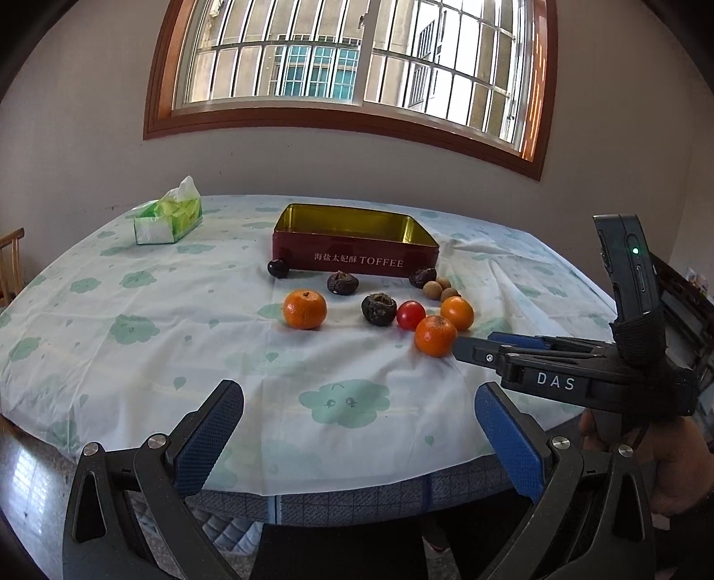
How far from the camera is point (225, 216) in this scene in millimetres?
541

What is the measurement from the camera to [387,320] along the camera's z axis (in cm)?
27.9

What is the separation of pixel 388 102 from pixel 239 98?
22.62 inches

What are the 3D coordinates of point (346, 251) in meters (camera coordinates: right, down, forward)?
(-0.016, -0.067, 0.360)

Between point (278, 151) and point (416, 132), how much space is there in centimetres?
45.6

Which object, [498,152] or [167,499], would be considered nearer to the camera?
[167,499]

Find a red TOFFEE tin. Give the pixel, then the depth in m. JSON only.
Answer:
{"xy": [357, 258], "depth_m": 0.366}

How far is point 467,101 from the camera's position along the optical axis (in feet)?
2.93

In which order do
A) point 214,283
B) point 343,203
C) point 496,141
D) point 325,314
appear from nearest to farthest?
point 325,314 → point 214,283 → point 343,203 → point 496,141

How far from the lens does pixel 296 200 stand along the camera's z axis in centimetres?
71.4

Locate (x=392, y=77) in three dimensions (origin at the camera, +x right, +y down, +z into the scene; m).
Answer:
(0.136, -0.899, 0.819)

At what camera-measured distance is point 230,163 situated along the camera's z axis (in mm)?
749

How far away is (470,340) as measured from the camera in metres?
0.19

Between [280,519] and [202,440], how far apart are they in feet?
0.37

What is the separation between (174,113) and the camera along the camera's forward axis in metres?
0.66

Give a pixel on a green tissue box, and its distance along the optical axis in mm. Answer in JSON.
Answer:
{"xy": [170, 218], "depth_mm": 374}

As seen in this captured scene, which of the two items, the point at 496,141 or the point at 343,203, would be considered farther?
the point at 496,141

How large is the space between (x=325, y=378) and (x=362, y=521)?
116 millimetres

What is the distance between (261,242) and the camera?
1.401ft
